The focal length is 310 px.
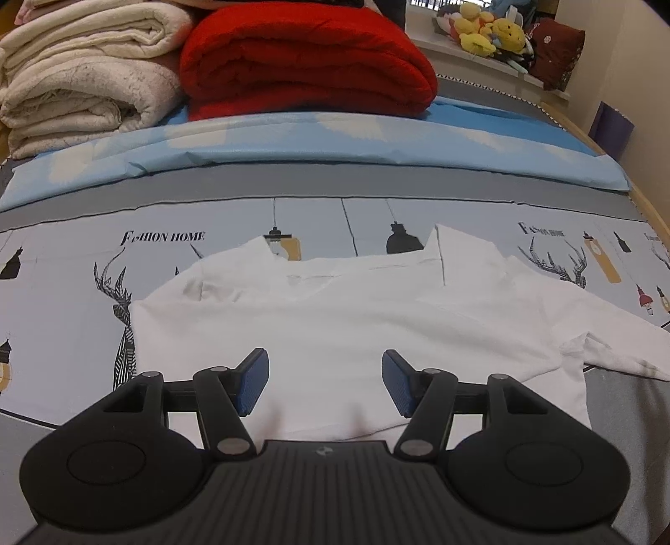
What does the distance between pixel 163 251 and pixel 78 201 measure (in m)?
0.25

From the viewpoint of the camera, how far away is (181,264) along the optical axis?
0.34m

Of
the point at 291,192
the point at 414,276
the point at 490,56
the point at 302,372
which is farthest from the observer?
the point at 490,56

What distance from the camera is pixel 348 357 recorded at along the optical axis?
289 mm

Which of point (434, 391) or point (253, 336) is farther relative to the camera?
point (253, 336)

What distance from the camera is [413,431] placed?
66 mm

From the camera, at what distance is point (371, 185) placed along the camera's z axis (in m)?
0.46

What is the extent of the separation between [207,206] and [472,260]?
14.45 inches

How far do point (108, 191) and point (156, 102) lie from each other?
21.0cm

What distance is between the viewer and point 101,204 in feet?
1.28

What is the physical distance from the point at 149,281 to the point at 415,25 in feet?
5.66

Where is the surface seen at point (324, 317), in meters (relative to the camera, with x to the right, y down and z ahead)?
(-0.003, 0.037, 0.315)

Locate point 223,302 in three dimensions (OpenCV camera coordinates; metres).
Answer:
(-0.104, 0.022, 0.297)

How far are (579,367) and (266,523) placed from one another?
1.395ft

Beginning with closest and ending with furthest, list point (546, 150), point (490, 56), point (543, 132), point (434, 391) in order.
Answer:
point (434, 391) → point (546, 150) → point (543, 132) → point (490, 56)

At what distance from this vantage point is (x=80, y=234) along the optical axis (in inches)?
13.74

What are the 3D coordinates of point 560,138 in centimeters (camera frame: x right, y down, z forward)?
(80.3, -49.0, 76.7)

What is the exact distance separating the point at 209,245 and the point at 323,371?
0.669ft

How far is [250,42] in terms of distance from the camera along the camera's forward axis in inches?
17.19

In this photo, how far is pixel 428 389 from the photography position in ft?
0.29

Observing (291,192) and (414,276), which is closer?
(414,276)

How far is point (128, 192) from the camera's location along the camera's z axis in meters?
0.41

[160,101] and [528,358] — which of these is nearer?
[528,358]
